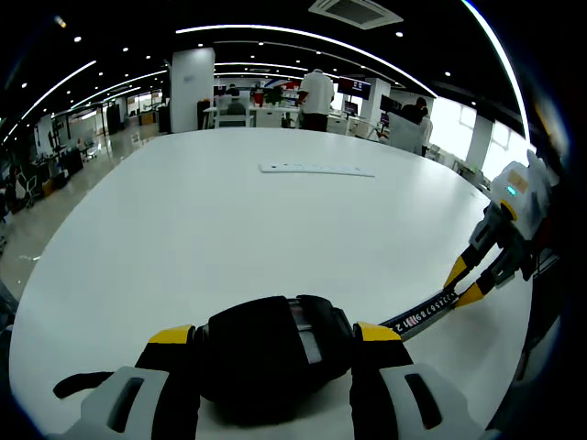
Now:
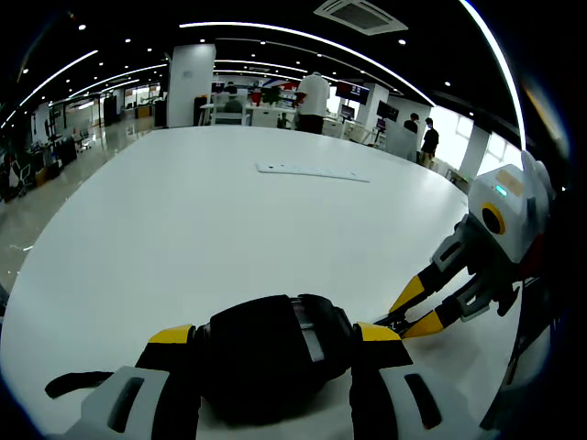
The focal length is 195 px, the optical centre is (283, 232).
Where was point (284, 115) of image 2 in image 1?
[288, 115]
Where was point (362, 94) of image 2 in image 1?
[364, 90]
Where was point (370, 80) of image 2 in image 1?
[371, 74]
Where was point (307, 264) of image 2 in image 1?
[314, 262]
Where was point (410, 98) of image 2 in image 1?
[412, 91]
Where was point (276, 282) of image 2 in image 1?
[282, 282]
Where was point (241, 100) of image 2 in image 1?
[244, 102]
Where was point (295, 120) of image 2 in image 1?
[299, 119]
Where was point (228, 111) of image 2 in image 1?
[232, 113]
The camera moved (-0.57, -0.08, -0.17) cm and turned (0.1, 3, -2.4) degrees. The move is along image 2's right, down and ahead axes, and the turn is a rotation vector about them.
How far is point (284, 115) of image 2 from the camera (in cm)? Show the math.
In image 1: (288, 115)
Lens distortion: too large to triangulate
Depth ≈ 282.8 cm
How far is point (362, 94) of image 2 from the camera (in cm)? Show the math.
In image 1: (364, 90)
Lens distortion: too large to triangulate
Depth ≈ 332.9 cm
